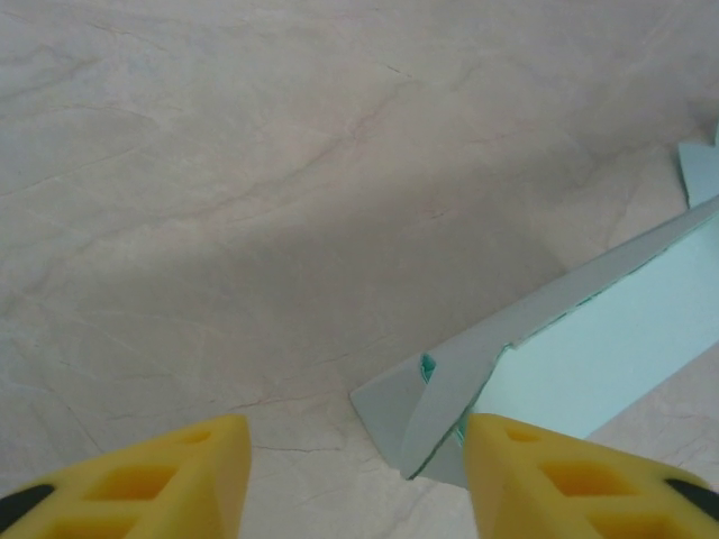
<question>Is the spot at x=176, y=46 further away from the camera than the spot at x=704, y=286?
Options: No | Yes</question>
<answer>Yes</answer>
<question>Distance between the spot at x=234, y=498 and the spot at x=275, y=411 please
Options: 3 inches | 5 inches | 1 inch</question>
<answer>5 inches</answer>
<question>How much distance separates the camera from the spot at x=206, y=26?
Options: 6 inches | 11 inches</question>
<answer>11 inches</answer>
